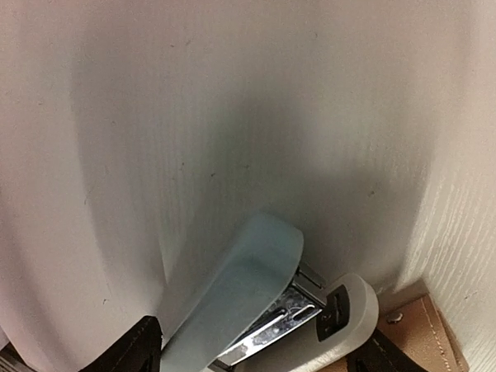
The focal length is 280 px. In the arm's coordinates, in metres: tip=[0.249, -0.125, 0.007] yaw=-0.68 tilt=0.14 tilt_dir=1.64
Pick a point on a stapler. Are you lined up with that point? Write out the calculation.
Stapler: at (248, 300)
Where the gripper would land: (258, 329)
Error right in the image: about -0.002 m
Error up in the image: about 0.022 m
Image right, in the arm's axes = (cos(yaw), sin(yaw)) = (cos(-0.68), sin(-0.68)) = (0.778, -0.629)
Image up, in the arm's axes = (-sin(yaw), cos(yaw)) = (0.629, 0.778)
Move = error right * image right + error up * image up = -0.002 * (0.778, -0.629) + 0.022 * (0.629, 0.778) = (0.012, 0.018) m
Target = tip + move = (0.249, -0.125) + (0.012, 0.018) = (0.261, -0.107) m
Length of the move = sqrt(0.012^2 + 0.018^2) = 0.022 m
Lined up (within 0.02 m)? 0.022 >= 0.02, so no
